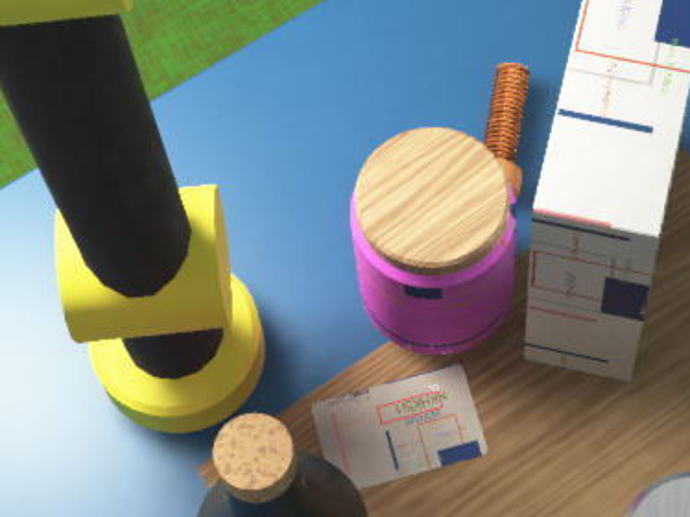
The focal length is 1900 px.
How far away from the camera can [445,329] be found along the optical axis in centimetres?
101.1

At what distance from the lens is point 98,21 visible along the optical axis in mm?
703

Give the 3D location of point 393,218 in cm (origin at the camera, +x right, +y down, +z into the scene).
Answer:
(2.5, -2.0, 95.4)

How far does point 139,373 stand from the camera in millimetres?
1022

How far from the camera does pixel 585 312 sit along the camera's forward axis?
96.5 cm

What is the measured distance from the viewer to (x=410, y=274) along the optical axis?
0.958 m

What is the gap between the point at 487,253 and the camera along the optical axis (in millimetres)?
956

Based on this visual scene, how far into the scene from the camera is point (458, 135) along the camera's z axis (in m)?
0.970

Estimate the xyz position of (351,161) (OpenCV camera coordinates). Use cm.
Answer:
(0.4, -5.6, 110.4)

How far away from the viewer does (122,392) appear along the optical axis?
3.340ft

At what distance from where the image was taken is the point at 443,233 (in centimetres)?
94.9
